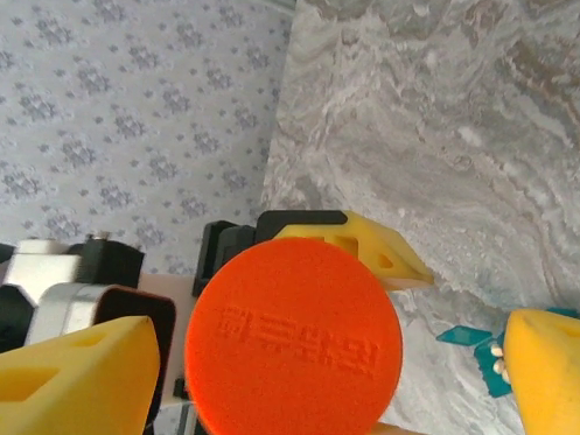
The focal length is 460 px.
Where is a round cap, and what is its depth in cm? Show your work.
Location: (294, 345)
Edges: (186, 339), (400, 339)
Size in pixels = 400 - 186 = 214 px
True size ≈ 4.8 cm
Distance from the camera = focal length * true size / size in pixels = 460 * 4.8 / 214 = 10.3 cm
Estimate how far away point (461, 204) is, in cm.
43.3
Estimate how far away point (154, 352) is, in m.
0.094
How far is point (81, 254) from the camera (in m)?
0.154
